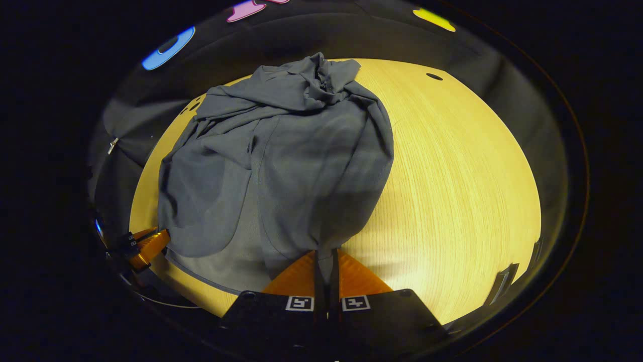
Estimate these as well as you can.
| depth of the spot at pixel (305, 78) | 8.0 inches |
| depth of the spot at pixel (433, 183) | 6.2 inches |
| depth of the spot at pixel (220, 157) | 8.1 inches |
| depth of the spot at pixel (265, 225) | 5.7 inches |
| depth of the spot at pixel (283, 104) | 9.1 inches |
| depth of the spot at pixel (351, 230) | 5.5 inches |
